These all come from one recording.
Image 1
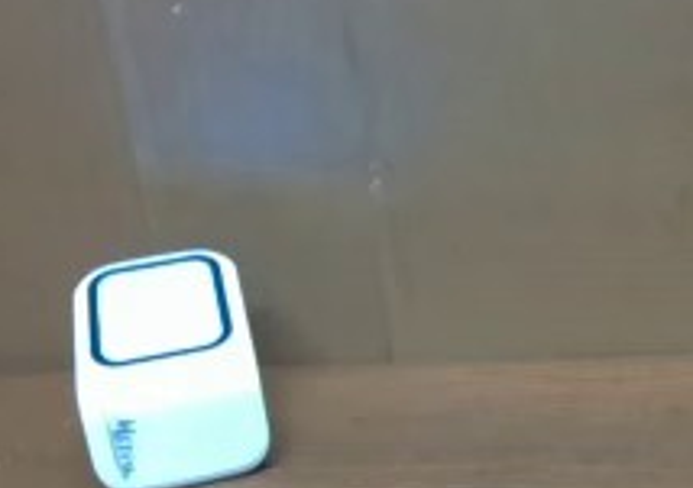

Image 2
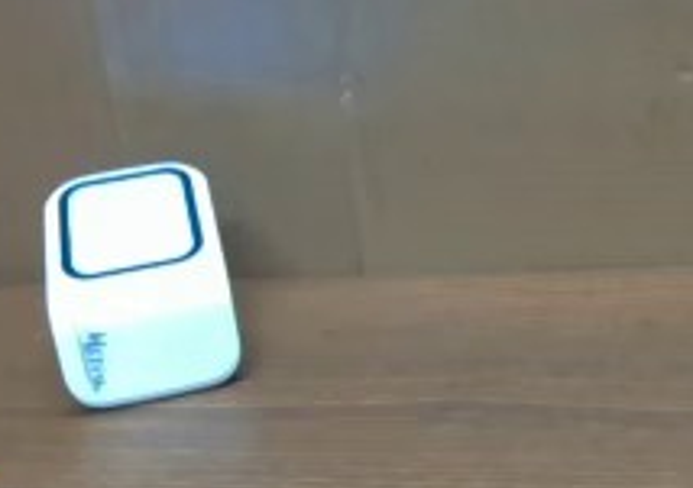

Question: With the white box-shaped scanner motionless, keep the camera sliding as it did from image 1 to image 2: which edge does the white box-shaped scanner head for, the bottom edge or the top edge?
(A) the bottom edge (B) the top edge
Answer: B

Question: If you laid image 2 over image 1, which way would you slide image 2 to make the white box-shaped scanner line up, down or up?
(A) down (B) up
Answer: A

